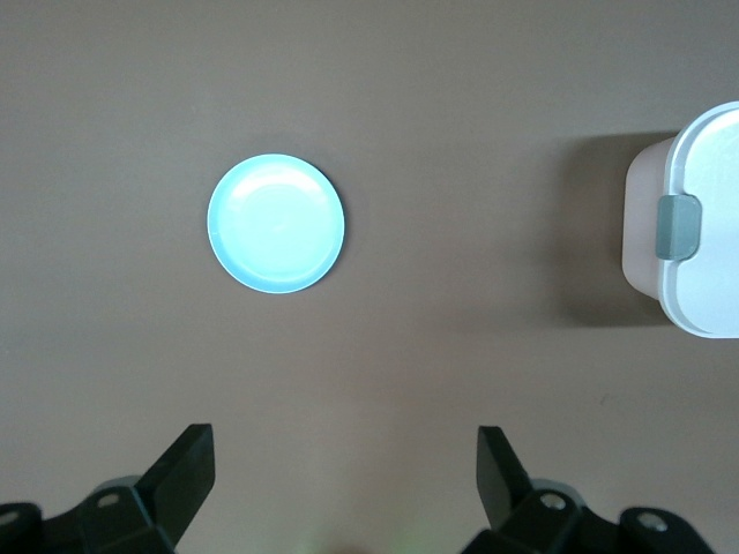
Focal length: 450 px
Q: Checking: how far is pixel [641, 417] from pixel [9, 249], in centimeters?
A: around 93.5 cm
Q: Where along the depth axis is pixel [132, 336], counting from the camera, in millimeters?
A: around 649 mm
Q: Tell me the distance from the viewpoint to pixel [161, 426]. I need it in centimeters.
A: around 67.3 cm
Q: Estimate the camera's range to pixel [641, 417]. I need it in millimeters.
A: around 637 mm
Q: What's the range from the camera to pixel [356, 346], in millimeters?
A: around 637 mm
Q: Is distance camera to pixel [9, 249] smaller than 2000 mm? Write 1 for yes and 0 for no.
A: 1
